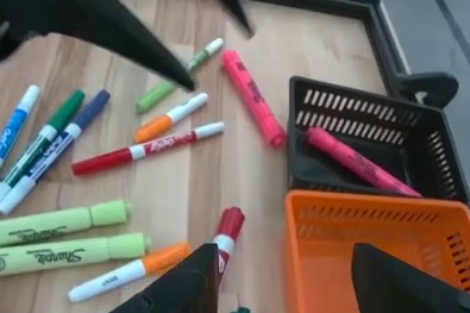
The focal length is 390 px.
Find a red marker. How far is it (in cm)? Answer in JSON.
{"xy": [132, 152], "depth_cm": 31.5}
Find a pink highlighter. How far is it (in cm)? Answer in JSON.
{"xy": [370, 171], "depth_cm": 35.7}
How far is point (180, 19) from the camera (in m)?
0.43
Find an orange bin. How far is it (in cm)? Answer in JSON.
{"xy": [420, 229], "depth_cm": 31.9}
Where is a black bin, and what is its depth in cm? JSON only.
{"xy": [394, 130], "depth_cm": 38.4}
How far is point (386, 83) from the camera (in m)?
0.45
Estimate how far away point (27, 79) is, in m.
0.34
